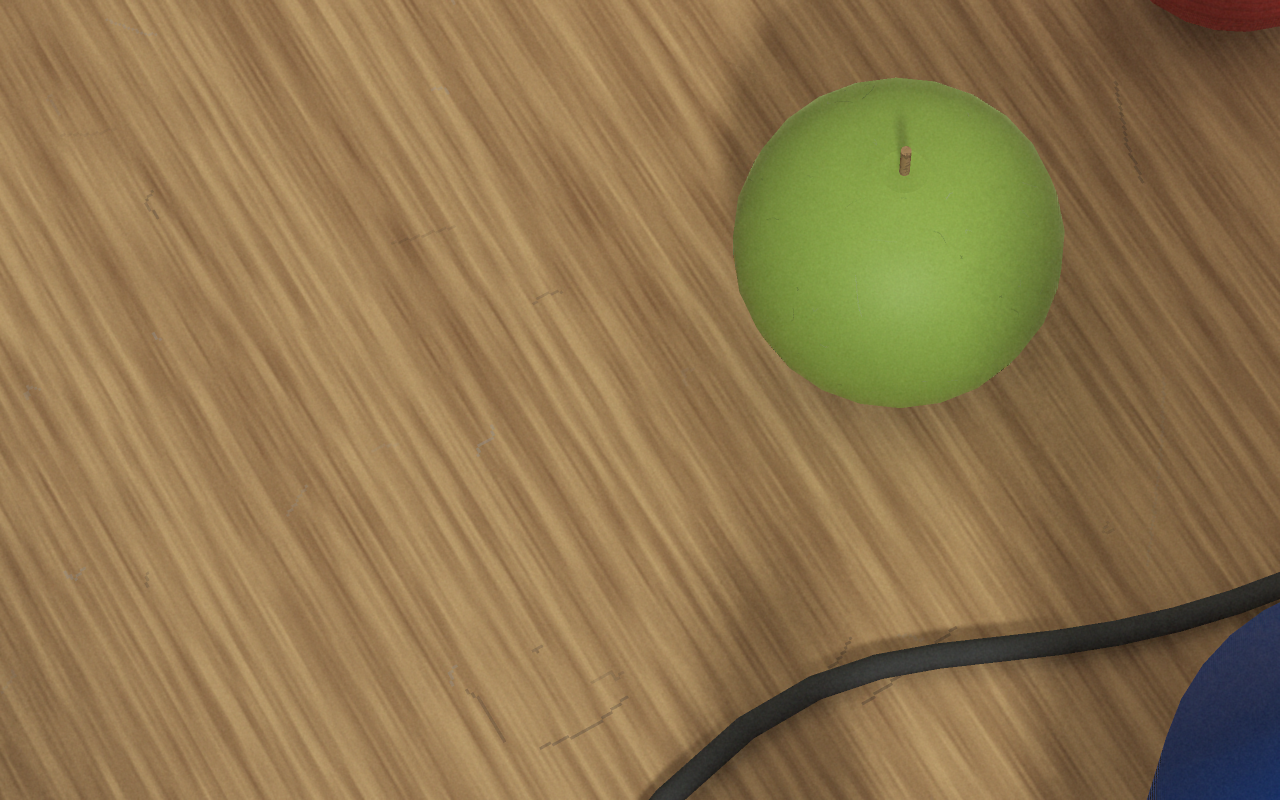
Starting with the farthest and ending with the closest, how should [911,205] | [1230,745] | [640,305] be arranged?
[640,305]
[911,205]
[1230,745]

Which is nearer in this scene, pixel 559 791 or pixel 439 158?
pixel 559 791

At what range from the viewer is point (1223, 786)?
660mm

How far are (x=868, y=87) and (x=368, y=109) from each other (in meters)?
0.145

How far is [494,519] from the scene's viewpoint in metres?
0.954

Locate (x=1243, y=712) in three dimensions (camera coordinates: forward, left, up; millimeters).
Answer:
(661, -103, -53)

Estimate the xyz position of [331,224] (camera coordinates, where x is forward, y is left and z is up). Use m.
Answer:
(0.989, 0.079, 0.045)

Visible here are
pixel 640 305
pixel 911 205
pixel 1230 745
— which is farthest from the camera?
pixel 640 305

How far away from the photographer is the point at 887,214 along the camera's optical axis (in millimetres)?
905

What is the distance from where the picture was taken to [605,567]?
948 millimetres

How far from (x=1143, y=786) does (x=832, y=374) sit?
4.83 inches

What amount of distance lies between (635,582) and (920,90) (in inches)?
5.44

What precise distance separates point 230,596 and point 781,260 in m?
0.159

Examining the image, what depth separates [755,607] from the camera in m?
0.943

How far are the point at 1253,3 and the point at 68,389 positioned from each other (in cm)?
31.1

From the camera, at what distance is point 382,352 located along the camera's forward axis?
97.3cm

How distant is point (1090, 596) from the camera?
94.2 cm

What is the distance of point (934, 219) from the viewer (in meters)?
0.905

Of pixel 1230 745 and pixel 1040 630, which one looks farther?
pixel 1040 630

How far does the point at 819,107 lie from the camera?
92.9cm

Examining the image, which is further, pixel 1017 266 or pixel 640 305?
pixel 640 305

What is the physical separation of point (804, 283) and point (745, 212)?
0.092 feet

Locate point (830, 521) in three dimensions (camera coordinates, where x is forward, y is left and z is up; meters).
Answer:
(0.952, -0.047, -0.030)
